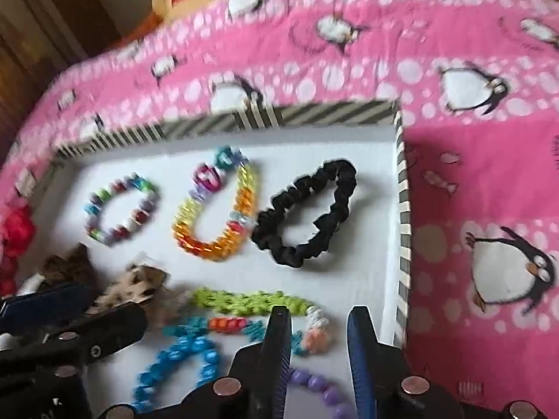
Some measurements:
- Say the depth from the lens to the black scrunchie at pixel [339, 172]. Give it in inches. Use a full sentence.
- From where the picture was taken, the black scrunchie at pixel [339, 172] is about 8.0in away.
